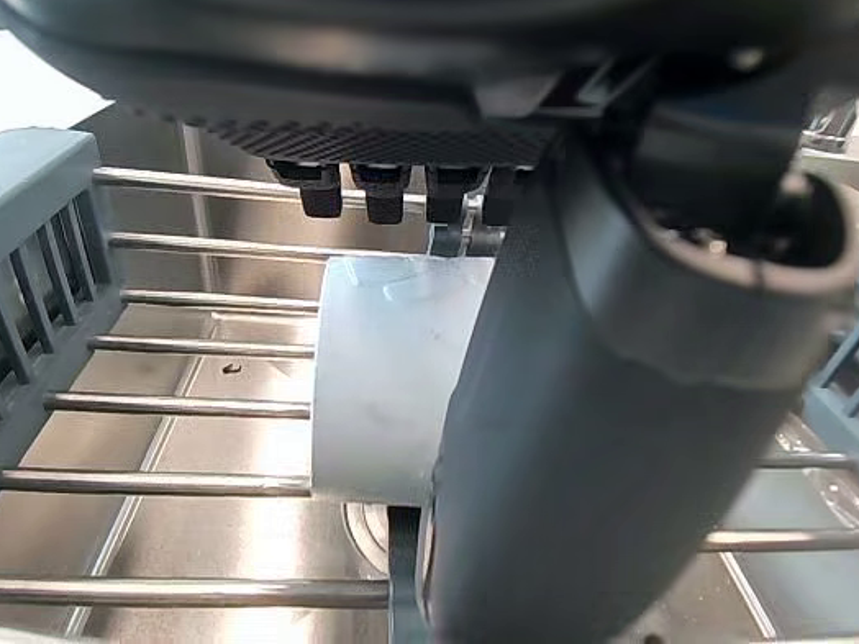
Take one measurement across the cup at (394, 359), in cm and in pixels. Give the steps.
True span ≈ 6.4 cm
Edge pixels: (374, 502), (410, 254)
Span in the image = √((410 − 374)² + (502 − 254)²) = 251 px
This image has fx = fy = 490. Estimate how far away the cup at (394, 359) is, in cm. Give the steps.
Depth = focal length × true span ÷ span in the image = 490 × 6.4 ÷ 251 = 12.5 cm
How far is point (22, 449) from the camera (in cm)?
16.5
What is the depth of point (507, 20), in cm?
4.2
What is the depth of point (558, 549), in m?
0.063
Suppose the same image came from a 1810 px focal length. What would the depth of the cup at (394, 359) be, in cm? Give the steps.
Depth = focal length × true span ÷ span in the image = 1810 × 6.4 ÷ 251 = 46.2 cm
